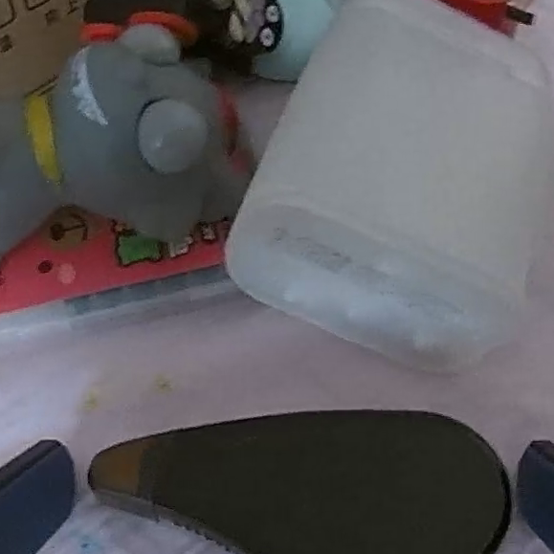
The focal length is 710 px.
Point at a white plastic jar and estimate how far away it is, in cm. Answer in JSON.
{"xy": [392, 184], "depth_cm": 14.0}
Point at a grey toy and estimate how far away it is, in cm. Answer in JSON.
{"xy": [105, 136], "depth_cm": 14.8}
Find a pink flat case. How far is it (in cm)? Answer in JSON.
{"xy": [105, 270], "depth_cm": 17.0}
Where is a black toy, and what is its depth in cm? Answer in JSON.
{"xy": [182, 7], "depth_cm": 17.0}
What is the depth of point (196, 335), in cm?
16.8
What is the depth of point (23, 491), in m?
0.115
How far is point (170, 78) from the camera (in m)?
0.160
